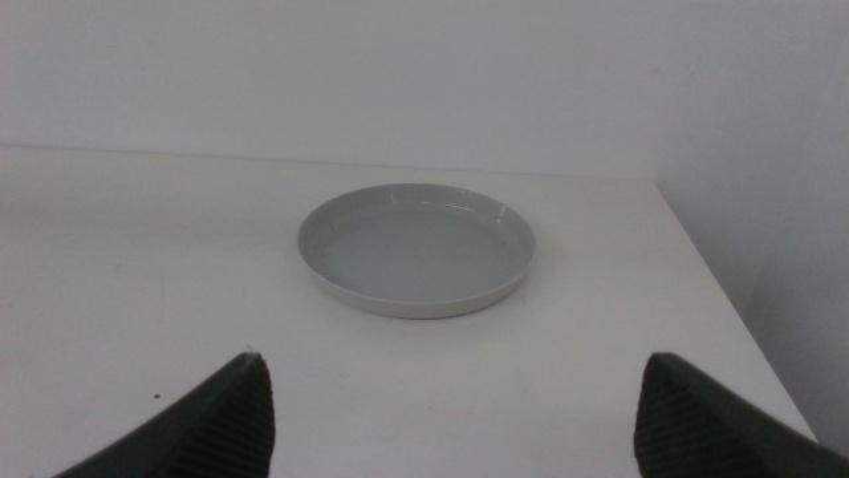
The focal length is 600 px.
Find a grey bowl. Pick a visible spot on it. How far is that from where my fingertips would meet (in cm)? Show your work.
Where the fingertips would meet: pixel (452, 404), depth ~ 11.9 cm
Grey bowl: pixel (417, 247), depth ~ 48.2 cm
Ahead = object depth - fingertip depth = 48.2 - 11.9 = 36.3 cm
Right of the fingertips ~ -0.6 cm
Down from the fingertips ~ -2.8 cm
Straight-line distance = sqrt(ahead**2 + right**2 + down**2) = sqrt(36.3**2 + (-0.6)**2 + (-2.8)**2) = 36.4 cm
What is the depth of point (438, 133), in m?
0.61
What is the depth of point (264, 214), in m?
0.53
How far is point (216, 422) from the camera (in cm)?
9.1
